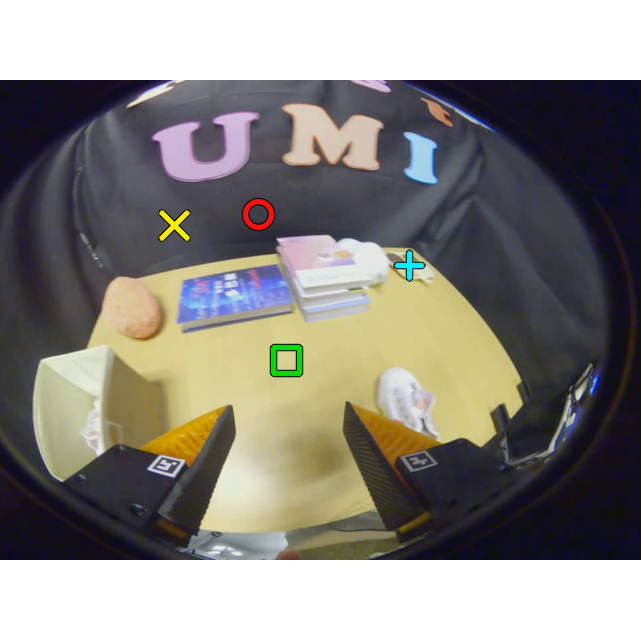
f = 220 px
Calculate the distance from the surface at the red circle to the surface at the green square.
57.3 centimeters
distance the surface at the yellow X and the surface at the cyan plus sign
83.2 centimeters
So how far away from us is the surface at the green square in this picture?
42.2 centimeters
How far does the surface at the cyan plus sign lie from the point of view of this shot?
72.0 centimeters
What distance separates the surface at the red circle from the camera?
64.8 centimeters
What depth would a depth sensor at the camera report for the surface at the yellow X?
55.6 centimeters
